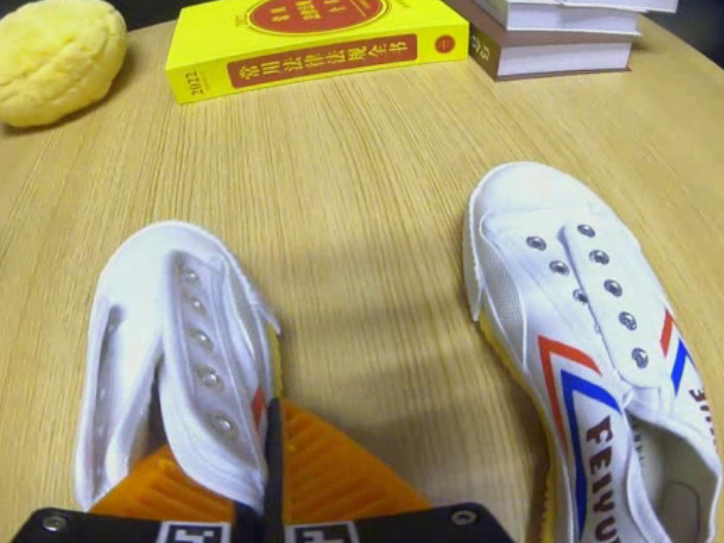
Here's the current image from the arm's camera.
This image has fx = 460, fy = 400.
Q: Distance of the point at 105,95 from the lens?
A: Close to 14.6 in.
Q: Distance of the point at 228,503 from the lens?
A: Close to 3.6 in.
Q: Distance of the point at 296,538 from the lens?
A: Close to 2.8 in.
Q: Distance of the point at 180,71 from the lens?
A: Close to 13.0 in.
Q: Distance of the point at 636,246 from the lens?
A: Close to 8.0 in.
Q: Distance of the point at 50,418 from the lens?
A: Close to 7.4 in.
